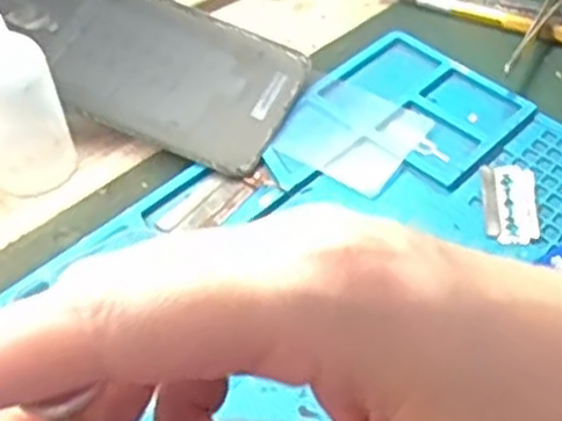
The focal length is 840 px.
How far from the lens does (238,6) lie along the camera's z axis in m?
0.471

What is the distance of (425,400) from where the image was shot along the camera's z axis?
155 millimetres

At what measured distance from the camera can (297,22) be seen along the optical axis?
0.453 m

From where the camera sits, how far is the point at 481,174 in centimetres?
35.7

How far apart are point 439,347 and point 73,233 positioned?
0.229 m

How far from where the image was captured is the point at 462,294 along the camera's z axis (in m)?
0.161

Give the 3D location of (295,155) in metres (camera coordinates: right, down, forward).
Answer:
(0.007, -0.024, 0.368)

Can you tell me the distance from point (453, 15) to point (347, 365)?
317 mm

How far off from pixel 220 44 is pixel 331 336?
265 millimetres

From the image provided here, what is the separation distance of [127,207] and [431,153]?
13.0cm

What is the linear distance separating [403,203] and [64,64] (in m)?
0.164

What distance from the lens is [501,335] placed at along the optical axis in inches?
6.31

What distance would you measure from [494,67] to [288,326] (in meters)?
0.282

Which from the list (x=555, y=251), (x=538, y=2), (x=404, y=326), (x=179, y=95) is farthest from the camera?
(x=538, y=2)

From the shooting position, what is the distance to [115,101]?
382 millimetres

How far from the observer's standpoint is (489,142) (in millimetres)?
369

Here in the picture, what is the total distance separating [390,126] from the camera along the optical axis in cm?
37.8

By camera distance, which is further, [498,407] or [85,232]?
[85,232]

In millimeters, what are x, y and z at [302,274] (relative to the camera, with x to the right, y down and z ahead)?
(4, 12, 156)

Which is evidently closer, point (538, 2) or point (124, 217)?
point (124, 217)

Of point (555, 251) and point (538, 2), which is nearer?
point (555, 251)

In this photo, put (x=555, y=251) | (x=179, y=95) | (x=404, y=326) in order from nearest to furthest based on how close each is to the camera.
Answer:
(x=404, y=326) < (x=555, y=251) < (x=179, y=95)

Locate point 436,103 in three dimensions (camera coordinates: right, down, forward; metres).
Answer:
(0.072, -0.050, 0.387)
